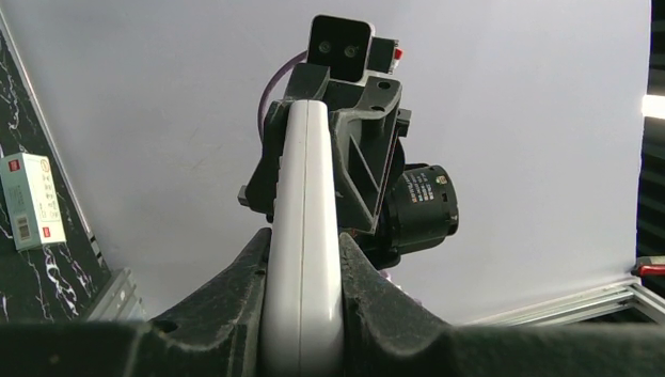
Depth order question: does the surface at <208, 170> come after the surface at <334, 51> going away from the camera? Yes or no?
Yes
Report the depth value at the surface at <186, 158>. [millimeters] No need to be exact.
Around 751 millimetres
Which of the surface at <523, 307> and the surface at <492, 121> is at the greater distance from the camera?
The surface at <523, 307>
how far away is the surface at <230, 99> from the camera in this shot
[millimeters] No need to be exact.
Around 729 millimetres
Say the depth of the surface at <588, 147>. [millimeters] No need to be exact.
Around 817 millimetres
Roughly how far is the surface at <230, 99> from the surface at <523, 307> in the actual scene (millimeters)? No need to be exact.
Around 683 millimetres
